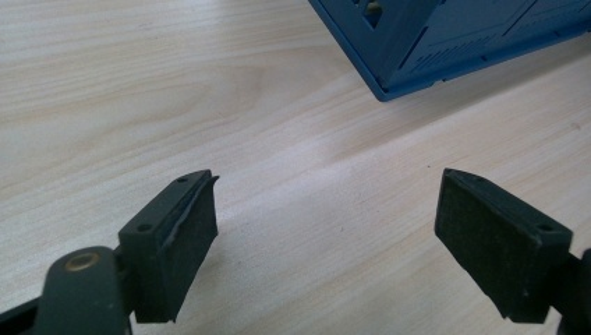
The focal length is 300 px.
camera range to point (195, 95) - 14.8 centimeters
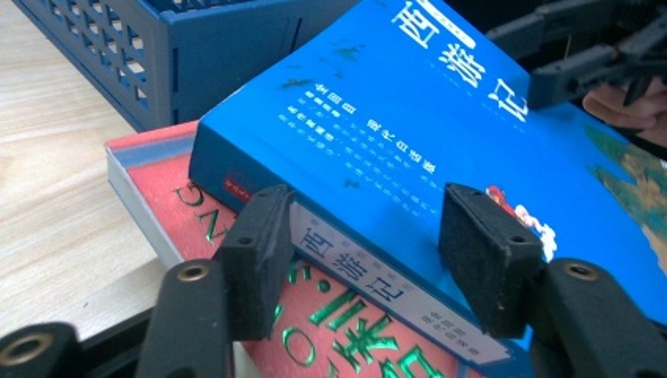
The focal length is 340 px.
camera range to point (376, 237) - 9.2 centimeters
